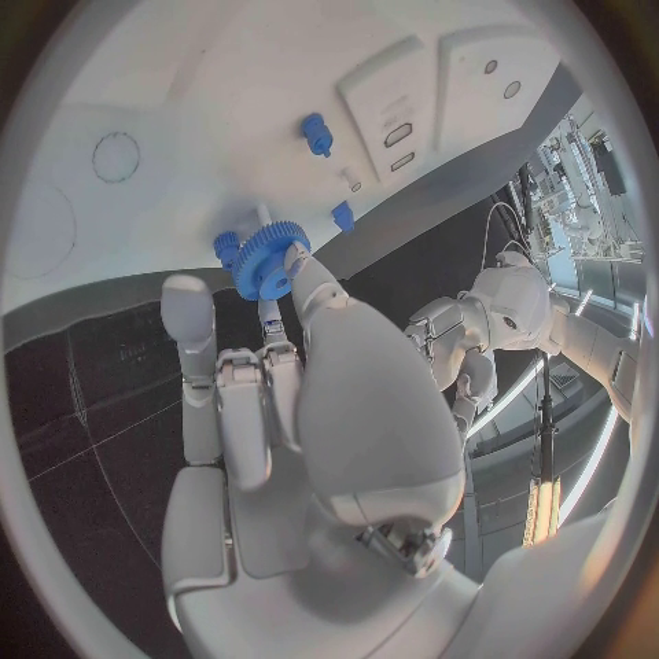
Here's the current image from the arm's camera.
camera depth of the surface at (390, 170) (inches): 5.8
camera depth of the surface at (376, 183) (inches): 6.9
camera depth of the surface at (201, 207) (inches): 3.8
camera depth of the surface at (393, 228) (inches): 14.5
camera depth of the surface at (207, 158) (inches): 2.8
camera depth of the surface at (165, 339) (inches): 20.5
